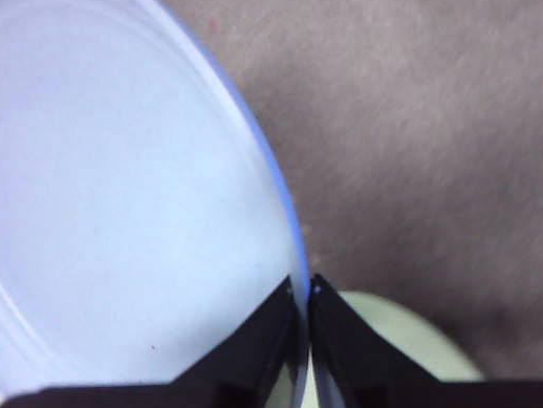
Input: How far is the blue plate located at (108, 206) from me, looking through this camera in centimeters? Roughly is fine.
Output: Around 17 cm
Input: Which lies at the greater depth: the spot at pixel (182, 51) or the spot at pixel (405, 87)?
Output: The spot at pixel (405, 87)
Input: Between the spot at pixel (534, 302) and the spot at pixel (46, 218), which is nearer the lens?
Output: The spot at pixel (46, 218)
Input: Estimate the distance that separates the blue plate located at (108, 206) and the spot at pixel (534, 302). [centimeters] Roughly is fine.
Output: Around 20 cm
Input: which is deeper the spot at pixel (254, 279) or the spot at pixel (149, 0)
Output: The spot at pixel (254, 279)
Input: How far would I have to move to get from the spot at pixel (254, 279) to the spot at pixel (46, 218) in a straight line in centimeters? Roughly is fine.
Output: Around 9 cm
